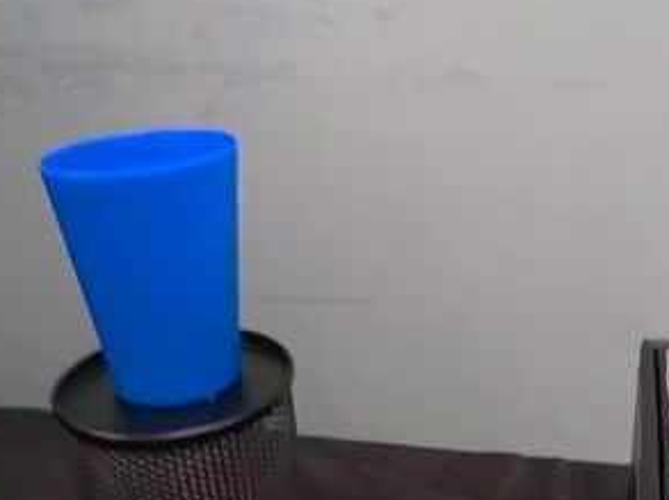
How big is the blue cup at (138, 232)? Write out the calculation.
Actual size ≈ 9.4 cm
Endpoints: (137, 133), (141, 405)
Size in pixels = √((141 − 137)² + (405 − 133)²) = 272 px
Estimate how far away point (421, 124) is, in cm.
68.2
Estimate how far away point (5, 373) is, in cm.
89.1
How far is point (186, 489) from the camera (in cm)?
28.6
